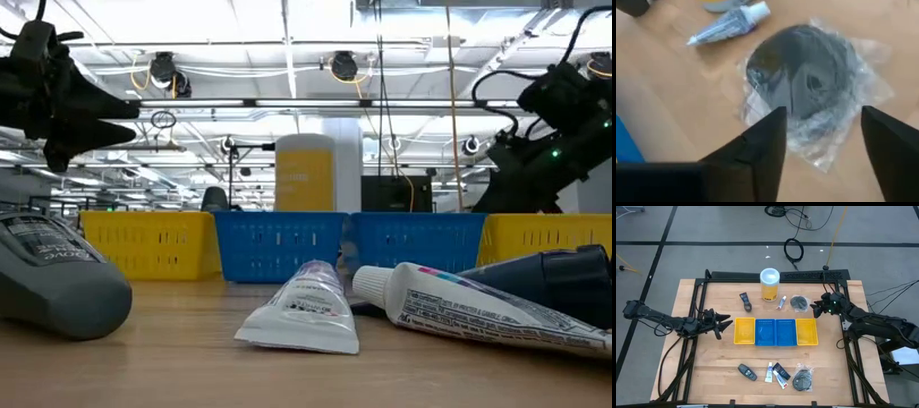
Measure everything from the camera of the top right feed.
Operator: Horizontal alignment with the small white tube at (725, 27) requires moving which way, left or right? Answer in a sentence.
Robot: It's left for the small white tube at (725, 27).
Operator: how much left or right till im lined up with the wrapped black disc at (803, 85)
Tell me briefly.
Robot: Estimate: 0.8 cm to the left.
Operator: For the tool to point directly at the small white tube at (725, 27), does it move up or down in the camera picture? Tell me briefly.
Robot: Up, as the camera sees it.
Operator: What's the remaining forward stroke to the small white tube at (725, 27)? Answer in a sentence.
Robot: It's 15.6 cm.
